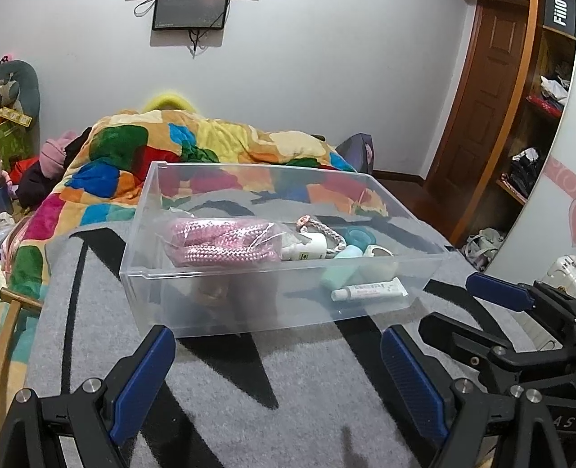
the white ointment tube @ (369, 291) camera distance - 8 inches
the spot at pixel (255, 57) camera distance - 55 inches
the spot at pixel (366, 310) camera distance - 9 inches
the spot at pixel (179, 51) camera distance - 49 inches
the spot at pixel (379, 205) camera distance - 12 inches
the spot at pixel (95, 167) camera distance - 21 inches
